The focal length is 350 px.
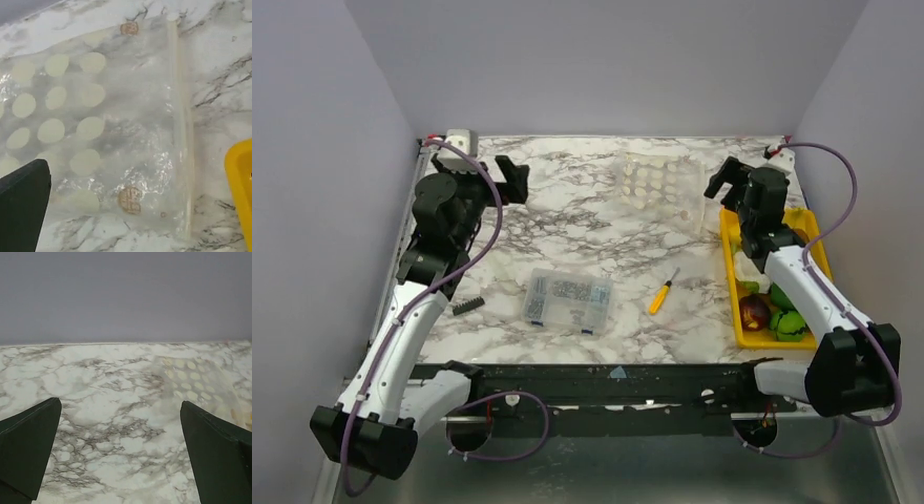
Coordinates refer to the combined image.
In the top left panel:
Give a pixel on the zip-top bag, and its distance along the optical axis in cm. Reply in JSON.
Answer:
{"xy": [78, 124], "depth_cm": 37.0}

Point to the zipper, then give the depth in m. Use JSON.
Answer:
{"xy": [183, 120], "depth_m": 0.379}

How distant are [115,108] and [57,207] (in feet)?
0.429

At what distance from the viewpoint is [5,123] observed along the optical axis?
0.400 m

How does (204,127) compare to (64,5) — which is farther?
(64,5)

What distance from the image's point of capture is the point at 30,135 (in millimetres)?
378

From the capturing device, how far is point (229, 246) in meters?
0.316

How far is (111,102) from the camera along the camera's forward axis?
0.401 metres

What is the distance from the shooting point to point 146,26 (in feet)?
1.462

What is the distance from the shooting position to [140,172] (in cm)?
37.7

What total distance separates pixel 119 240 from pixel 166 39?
0.792ft

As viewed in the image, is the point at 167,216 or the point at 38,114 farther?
the point at 38,114

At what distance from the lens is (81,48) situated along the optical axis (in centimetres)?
40.7

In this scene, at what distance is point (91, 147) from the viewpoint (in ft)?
1.164

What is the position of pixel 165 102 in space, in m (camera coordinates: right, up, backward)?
(0.046, 0.027, -0.396)

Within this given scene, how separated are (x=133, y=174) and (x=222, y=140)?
102mm

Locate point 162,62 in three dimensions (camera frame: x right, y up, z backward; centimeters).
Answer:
(4.4, 7.7, -41.7)

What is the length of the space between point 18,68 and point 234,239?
11.88 inches

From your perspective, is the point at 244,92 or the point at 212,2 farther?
the point at 212,2
